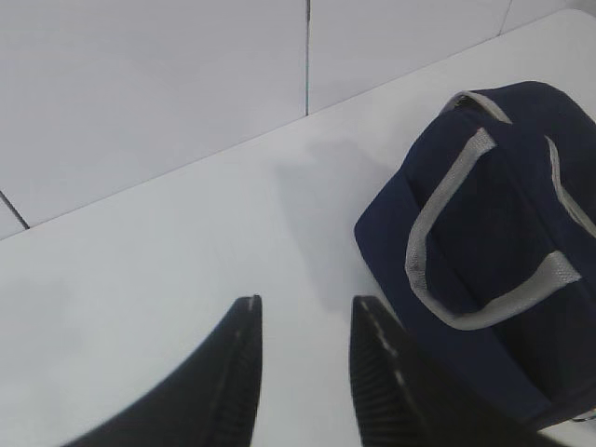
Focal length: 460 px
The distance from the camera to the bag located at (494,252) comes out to 12.6 in.
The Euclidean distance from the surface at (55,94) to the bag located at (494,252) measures 16.4 in.
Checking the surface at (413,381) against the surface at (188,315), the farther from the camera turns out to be the surface at (188,315).
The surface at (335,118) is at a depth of 27.1 in.
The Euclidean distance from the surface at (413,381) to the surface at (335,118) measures 25.0 in.
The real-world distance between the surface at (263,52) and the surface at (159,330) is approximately 13.4 in.
